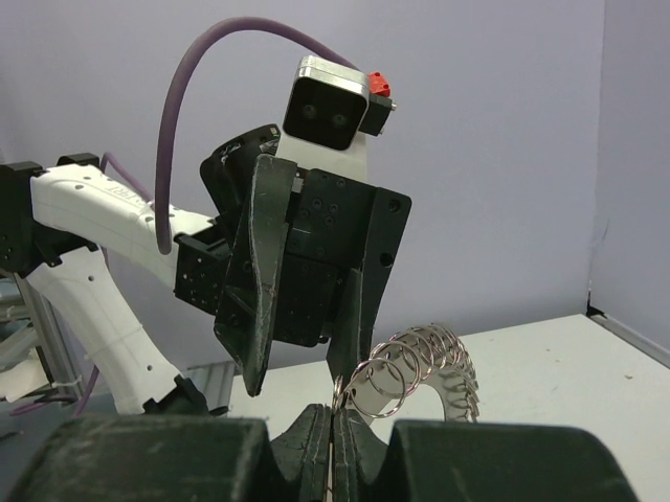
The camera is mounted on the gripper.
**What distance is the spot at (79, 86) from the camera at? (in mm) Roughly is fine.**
about 624 millimeters

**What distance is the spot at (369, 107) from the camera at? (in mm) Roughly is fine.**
about 222 millimeters

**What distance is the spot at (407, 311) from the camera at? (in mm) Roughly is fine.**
about 794 millimeters

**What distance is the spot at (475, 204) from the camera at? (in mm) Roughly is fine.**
about 740 millimeters

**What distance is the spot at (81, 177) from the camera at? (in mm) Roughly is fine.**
about 399 millimeters

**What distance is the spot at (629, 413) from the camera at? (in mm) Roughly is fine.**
about 551 millimeters

